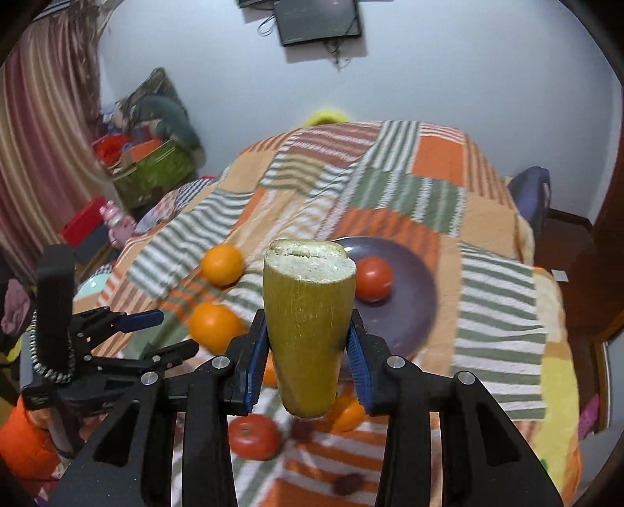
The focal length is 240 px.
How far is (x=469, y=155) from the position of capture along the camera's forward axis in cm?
42.8

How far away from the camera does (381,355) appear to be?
0.264 feet

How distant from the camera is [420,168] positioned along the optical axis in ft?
1.383

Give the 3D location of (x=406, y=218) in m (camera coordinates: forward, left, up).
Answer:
(0.355, -0.161, 0.064)

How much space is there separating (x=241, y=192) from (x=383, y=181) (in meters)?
0.292

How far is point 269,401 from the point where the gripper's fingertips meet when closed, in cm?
13.1

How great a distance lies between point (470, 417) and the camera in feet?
0.147

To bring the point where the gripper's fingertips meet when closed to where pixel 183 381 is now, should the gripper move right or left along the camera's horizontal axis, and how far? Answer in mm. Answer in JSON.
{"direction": "left", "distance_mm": 43}

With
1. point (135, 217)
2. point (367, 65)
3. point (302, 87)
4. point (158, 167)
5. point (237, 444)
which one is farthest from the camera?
point (135, 217)

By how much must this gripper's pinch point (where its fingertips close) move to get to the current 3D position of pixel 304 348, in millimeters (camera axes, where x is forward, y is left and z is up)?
(-34, 1, -1)

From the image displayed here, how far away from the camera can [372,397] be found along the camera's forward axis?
63mm

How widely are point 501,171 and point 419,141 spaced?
1053 mm

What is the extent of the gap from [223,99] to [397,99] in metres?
0.985

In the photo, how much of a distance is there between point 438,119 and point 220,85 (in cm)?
123.0

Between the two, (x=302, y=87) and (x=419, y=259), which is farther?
(x=302, y=87)

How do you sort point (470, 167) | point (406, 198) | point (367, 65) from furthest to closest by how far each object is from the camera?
point (367, 65), point (470, 167), point (406, 198)

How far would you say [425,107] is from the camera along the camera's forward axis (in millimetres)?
932

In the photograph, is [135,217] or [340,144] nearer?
[340,144]

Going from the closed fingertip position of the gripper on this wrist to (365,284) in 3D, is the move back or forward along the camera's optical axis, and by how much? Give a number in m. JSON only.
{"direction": "forward", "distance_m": 0.121}

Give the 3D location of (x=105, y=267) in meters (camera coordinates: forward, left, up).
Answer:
(0.697, 0.772, -0.033)

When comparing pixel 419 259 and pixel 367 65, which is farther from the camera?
pixel 367 65

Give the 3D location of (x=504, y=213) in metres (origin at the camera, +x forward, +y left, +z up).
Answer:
(0.331, -0.372, 0.085)

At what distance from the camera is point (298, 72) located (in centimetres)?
97.4

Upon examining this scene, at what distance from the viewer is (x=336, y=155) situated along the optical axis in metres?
0.490

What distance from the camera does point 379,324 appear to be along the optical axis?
24.3cm

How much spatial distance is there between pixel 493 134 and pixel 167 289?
1528 mm

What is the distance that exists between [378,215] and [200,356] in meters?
0.321
